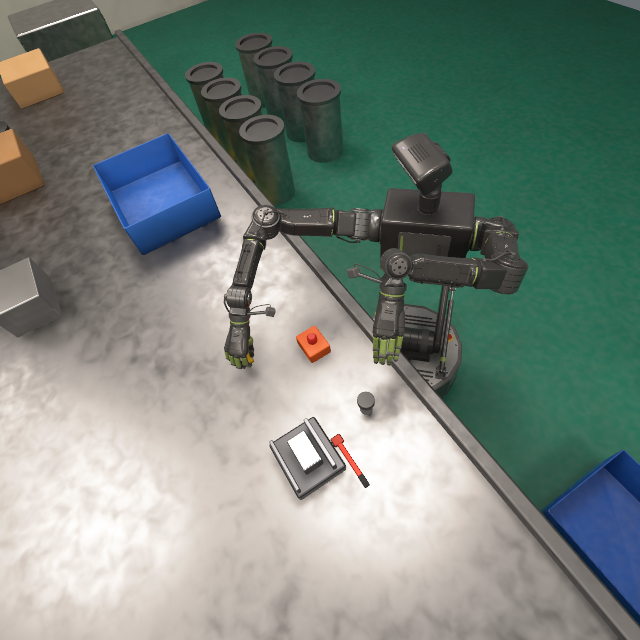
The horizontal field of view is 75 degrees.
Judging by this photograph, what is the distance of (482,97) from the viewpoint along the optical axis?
3.62 metres

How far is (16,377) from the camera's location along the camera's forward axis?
1.50 m

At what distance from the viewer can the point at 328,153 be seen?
3292mm

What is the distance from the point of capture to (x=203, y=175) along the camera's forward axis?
2029 millimetres

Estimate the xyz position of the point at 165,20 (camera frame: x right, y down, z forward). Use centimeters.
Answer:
(-198.8, -385.4, 532.1)

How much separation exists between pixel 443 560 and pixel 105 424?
1.09 meters

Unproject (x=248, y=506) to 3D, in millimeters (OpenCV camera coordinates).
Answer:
(-202, 526, 1167)

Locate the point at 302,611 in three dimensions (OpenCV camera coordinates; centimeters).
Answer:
(-4.3, 71.9, 102.0)

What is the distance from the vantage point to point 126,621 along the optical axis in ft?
3.44

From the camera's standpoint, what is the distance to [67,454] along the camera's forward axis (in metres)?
1.31

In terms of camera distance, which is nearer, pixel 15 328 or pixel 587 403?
pixel 15 328

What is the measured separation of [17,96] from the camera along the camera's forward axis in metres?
2.55

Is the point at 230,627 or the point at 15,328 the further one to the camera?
the point at 15,328

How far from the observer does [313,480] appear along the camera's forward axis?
114.8 cm

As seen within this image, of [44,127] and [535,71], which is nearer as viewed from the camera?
[44,127]

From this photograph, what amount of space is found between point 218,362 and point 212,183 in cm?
98.8

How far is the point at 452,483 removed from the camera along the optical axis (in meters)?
1.14

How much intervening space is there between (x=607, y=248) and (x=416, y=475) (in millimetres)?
2261

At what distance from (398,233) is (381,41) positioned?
407.7cm

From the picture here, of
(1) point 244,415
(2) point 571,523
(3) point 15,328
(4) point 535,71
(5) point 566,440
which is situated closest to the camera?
(1) point 244,415

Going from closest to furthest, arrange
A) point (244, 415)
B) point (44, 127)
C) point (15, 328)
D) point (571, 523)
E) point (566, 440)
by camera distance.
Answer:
point (244, 415)
point (15, 328)
point (571, 523)
point (566, 440)
point (44, 127)

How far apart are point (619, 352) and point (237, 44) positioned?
3.71m

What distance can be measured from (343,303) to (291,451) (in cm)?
54.3
